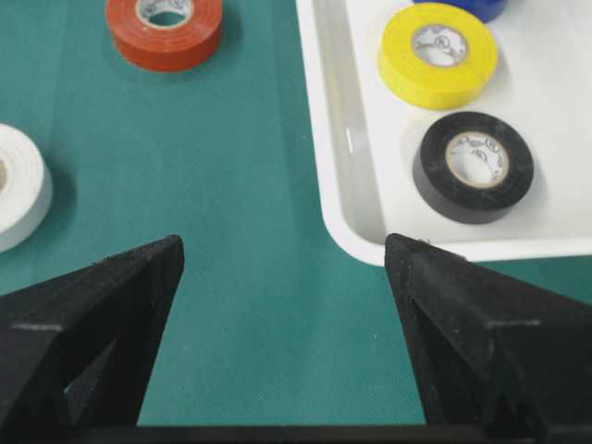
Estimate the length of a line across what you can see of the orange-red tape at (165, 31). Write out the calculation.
True span ≈ 6.7 cm
Opposite edges: (113, 36), (221, 36)
Apparent span = 221 - 113 = 108 px
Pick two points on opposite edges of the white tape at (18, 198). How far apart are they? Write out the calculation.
True span ≈ 5.9 cm
Opposite edges: (26, 135), (26, 239)
Apparent span = 239 - 135 = 104 px
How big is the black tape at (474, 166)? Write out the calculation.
True span ≈ 6.5 cm
Opposite edges: (431, 126), (511, 206)
Apparent span = √((511 - 431)² + (206 - 126)²) = 113 px
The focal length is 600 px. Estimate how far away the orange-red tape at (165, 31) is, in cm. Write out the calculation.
Distance from the camera = focal length × true span / apparent span = 600 × 6.7 / 108 = 37.2 cm
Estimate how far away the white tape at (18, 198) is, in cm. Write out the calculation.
Distance from the camera = focal length × true span / apparent span = 600 × 5.9 / 104 = 34.0 cm
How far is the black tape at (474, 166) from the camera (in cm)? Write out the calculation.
Distance from the camera = focal length × true span / apparent span = 600 × 6.5 / 113 = 34.5 cm
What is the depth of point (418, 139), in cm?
37.1
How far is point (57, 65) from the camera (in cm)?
37.8
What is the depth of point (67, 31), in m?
0.390
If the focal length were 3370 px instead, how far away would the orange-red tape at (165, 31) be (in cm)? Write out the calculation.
Distance from the camera = focal length × true span / apparent span = 3370 × 6.7 / 108 = 209.1 cm
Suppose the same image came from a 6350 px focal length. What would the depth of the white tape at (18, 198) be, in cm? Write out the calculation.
Distance from the camera = focal length × true span / apparent span = 6350 × 5.9 / 104 = 360.2 cm
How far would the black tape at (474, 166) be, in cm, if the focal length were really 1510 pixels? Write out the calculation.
Distance from the camera = focal length × true span / apparent span = 1510 × 6.5 / 113 = 86.9 cm
